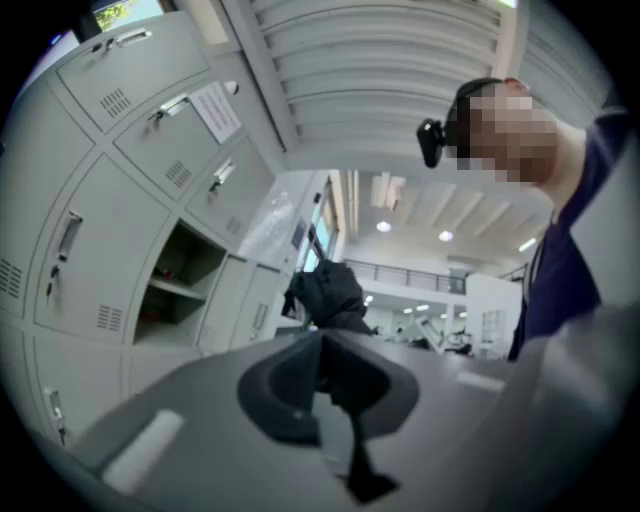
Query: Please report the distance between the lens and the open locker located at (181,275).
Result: 0.65 metres
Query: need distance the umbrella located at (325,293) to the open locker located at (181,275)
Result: 0.90 metres
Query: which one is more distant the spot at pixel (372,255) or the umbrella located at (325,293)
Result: the spot at pixel (372,255)
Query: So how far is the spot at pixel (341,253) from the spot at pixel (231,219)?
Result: 5.21 metres
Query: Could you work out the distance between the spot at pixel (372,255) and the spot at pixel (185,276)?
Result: 5.70 metres
